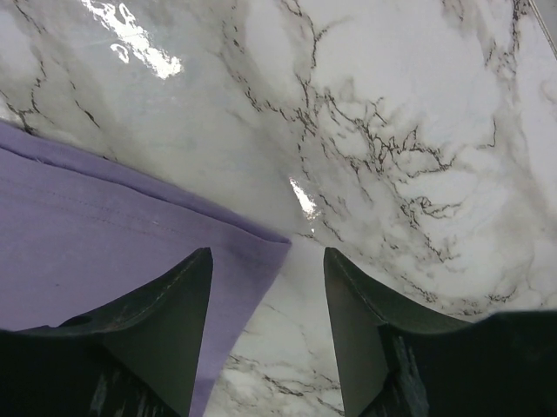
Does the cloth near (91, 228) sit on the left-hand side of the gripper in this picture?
Yes
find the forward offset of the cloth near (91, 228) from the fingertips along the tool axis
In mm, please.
~18 mm
